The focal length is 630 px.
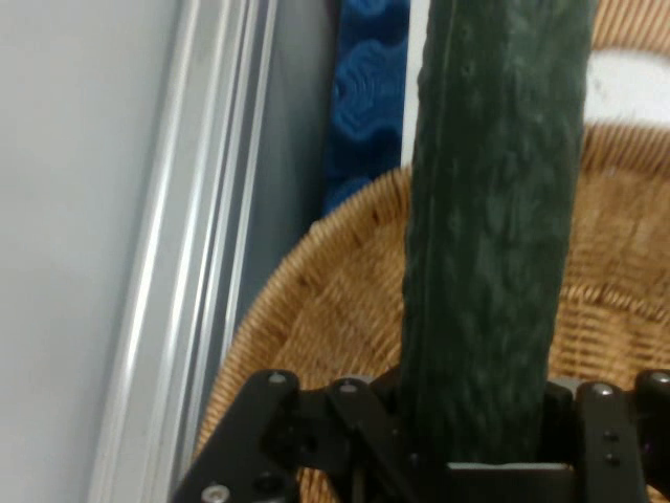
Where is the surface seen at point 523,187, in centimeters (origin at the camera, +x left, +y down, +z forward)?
(-3.4, -1.2, 11.5)

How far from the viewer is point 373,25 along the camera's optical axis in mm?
643

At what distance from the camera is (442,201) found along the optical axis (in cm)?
11.8

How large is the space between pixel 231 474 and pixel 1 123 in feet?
1.108

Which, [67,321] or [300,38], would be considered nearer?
[67,321]

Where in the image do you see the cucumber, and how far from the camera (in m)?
[492,231], 0.116 m

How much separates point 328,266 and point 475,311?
0.150 meters

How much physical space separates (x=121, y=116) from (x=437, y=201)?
393 mm

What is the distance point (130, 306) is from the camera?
0.441 m

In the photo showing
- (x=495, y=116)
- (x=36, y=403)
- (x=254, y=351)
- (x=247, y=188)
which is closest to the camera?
(x=495, y=116)

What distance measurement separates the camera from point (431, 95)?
0.120 meters

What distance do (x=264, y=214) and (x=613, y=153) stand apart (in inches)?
15.37

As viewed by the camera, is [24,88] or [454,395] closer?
[454,395]

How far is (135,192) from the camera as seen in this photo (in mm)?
468

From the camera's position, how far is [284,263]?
0.849 feet

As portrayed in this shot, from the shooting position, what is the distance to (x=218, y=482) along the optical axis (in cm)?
10.2

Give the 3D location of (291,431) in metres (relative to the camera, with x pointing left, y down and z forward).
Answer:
(0.009, 0.037, 0.132)

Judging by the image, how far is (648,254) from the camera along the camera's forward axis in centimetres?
27.6
